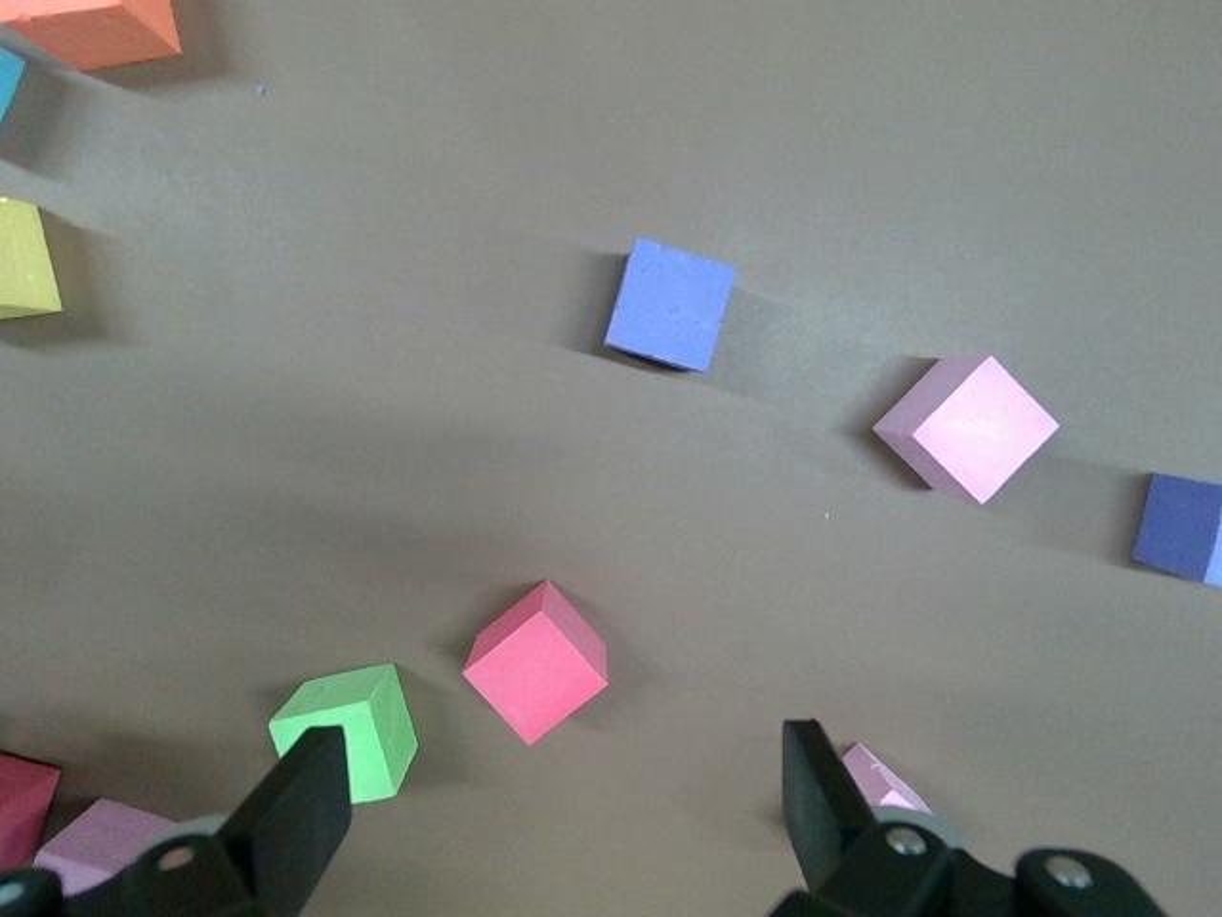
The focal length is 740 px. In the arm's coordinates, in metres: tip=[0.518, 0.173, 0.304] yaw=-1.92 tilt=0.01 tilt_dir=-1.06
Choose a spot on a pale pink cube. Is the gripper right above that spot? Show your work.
Pale pink cube: at (883, 780)
Spot straight below the gripper: (590, 502)
Offset right in the picture ≈ 0.178 m
Offset up in the picture ≈ -0.169 m
Picture right, in the arm's axes = (cos(yaw), sin(yaw)) = (cos(-1.92), sin(-1.92)) = (-0.342, -0.940)
Picture up, in the arm's axes = (-sin(yaw), cos(yaw)) = (0.940, -0.342)
Move = offset right × picture right + offset up × picture up = 0.178 × (-0.342, -0.940) + (-0.169) × (0.940, -0.342) = (-0.220, -0.110) m
Goal = tip + move = (0.518, 0.173) + (-0.220, -0.110) = (0.298, 0.063) m
Length of the move = √((-0.220)² + (-0.110)²) = 0.246 m
Lined up (within 0.02 m)? 0.246 ≥ 0.02, so no
